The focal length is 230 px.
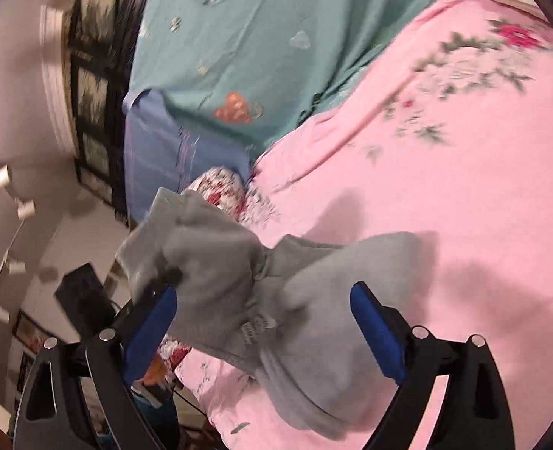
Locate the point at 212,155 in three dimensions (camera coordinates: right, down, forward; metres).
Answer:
(-0.255, -0.281, 0.883)

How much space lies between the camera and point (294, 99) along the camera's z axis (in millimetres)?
629

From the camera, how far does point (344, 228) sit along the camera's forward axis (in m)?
0.319

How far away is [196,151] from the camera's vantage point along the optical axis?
2.951ft

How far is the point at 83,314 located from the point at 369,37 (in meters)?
0.727

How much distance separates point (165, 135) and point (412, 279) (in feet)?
3.315

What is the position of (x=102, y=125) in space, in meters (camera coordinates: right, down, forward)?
(-1.132, -0.653, 1.101)

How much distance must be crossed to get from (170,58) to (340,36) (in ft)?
1.755

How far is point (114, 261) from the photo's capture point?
215.6 centimetres

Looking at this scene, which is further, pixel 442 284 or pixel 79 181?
pixel 79 181

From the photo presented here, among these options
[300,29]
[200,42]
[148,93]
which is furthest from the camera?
[148,93]

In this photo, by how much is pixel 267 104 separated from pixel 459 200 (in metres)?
0.641

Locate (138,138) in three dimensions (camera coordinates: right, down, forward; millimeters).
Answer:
(-656, -412, 917)

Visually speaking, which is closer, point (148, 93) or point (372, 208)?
point (372, 208)

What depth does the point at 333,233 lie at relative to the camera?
0.333 metres

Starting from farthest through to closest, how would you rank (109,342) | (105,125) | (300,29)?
1. (105,125)
2. (300,29)
3. (109,342)

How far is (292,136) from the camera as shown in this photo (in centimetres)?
65.0

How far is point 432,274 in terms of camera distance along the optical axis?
0.166 meters

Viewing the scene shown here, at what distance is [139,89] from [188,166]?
1.426ft

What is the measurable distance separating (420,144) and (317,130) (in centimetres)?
31.4

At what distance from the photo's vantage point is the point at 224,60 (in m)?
0.548

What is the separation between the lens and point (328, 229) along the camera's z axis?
0.352 metres

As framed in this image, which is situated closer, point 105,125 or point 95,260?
point 105,125
